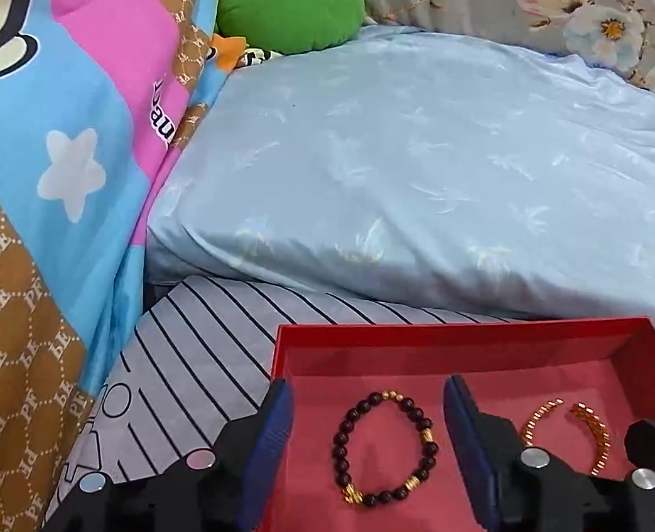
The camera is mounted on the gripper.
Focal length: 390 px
**Question:** Looking at this photo, is the point at (269, 56) farther from the camera than the point at (505, 443)? Yes or no?
**Answer:** yes

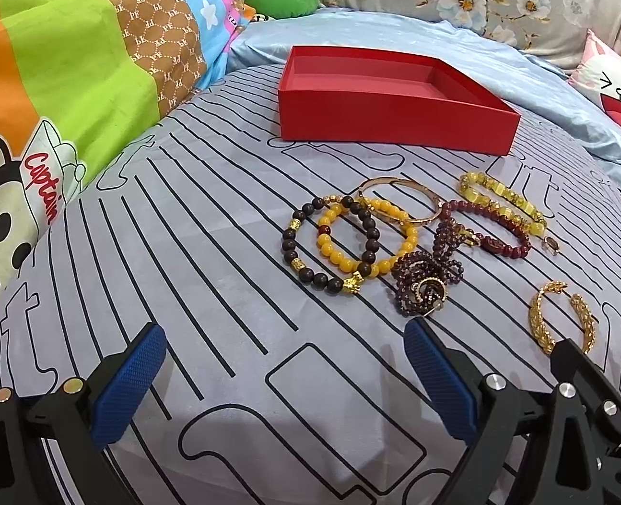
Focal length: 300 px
**Question:** Looking at this photo, is the point at (68, 217) farther from the camera than the point at (218, 108)? Yes or no?
**Answer:** no

